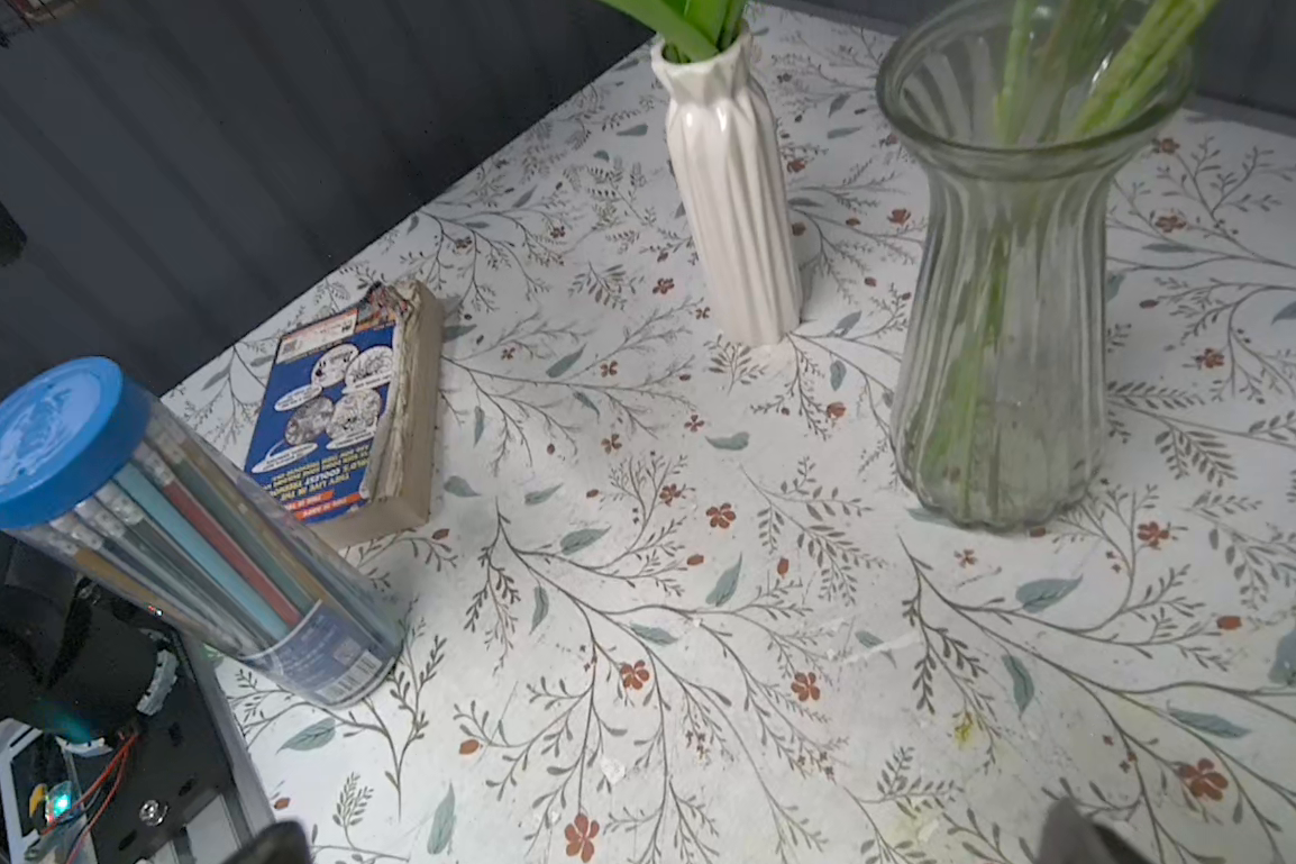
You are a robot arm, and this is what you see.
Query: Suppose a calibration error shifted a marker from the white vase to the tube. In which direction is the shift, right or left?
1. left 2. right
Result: 1
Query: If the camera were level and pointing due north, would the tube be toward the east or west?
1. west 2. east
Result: 1
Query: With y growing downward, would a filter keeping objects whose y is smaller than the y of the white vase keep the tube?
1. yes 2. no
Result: 2
